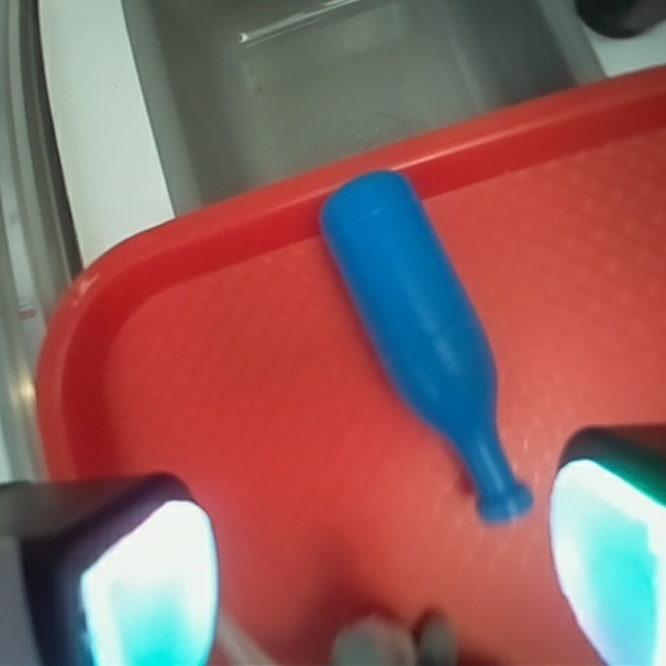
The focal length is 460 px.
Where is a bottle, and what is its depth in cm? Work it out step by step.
Position in the image: (419, 325)
Edge pixels: (351, 182), (518, 516)
Size in pixels = sqrt((518 - 351)^2 + (516 - 182)^2) = 373 px
Real size ≈ 11.3 cm
Distance from the camera = focal length * real size / size in pixels = 460 * 11.3 / 373 = 13.9 cm
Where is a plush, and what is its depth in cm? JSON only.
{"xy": [385, 641], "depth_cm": 10.5}
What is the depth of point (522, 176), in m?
0.17
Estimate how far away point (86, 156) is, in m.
0.18
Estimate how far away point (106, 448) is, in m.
0.16
